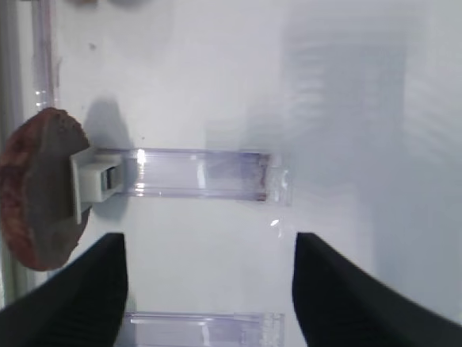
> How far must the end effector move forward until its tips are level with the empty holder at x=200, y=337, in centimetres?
About 13.1 cm
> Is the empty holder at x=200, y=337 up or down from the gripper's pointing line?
Down
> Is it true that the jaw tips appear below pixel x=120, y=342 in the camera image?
No
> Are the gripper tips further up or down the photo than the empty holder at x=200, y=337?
Up
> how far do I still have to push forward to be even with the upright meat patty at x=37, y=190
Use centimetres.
About 7.4 cm
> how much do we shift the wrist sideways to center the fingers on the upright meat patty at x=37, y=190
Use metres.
Left: 0.086 m
